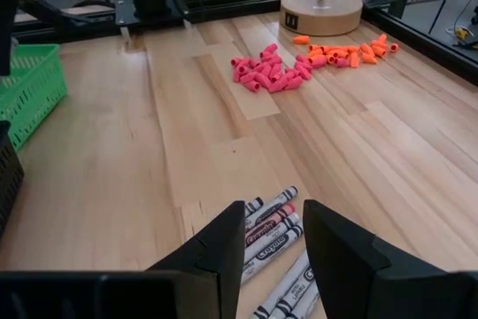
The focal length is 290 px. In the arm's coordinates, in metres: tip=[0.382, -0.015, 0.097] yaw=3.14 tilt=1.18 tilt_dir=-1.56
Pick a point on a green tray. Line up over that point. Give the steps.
Green tray: at (31, 92)
Spot straight below the gripper: (272, 309)
Offset right in the picture ≈ -0.243 m
Offset up in the picture ≈ 0.203 m
Picture right, in the arm's axes = (cos(yaw), sin(yaw)) = (cos(3.14), sin(3.14)) = (-1.000, 0.002)
Picture up, in the arm's axes = (-sin(yaw), cos(yaw)) = (-0.002, -1.000)
Move = offset right × picture right + offset up × picture up = -0.243 × (-1.000, 0.002) + 0.203 × (-0.002, -1.000) = (0.243, -0.203) m
New position = tip + move = (0.382, -0.015) + (0.243, -0.203) = (0.625, -0.218) m
Length of the move = √(0.243² + (-0.203)²) = 0.317 m
Lined up already (within 0.02 m)? 0.317 ≥ 0.02, so no
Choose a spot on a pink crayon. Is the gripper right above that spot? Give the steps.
Pink crayon: at (286, 209)
Spot straight below the gripper: (272, 309)
Offset right in the picture ≈ 0.016 m
Offset up in the picture ≈ 0.076 m
Picture right, in the arm's axes = (cos(yaw), sin(yaw)) = (cos(3.14), sin(3.14)) = (-1.000, 0.002)
Picture up, in the arm's axes = (-sin(yaw), cos(yaw)) = (-0.002, -1.000)
Move = offset right × picture right + offset up × picture up = 0.016 × (-1.000, 0.002) + 0.076 × (-0.002, -1.000) = (-0.016, -0.076) m
New position = tip + move = (0.382, -0.015) + (-0.016, -0.076) = (0.366, -0.091) m
Length of the move = √((-0.016)² + (-0.076)²) = 0.078 m
Lined up (within 0.02 m)? 0.078 ≥ 0.02, so no
